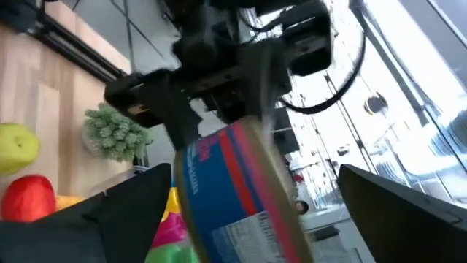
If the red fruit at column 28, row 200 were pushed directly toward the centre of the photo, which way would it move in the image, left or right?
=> right
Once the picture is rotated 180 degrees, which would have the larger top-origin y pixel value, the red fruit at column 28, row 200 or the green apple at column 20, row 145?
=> the green apple
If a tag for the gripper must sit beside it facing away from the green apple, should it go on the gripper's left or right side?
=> right
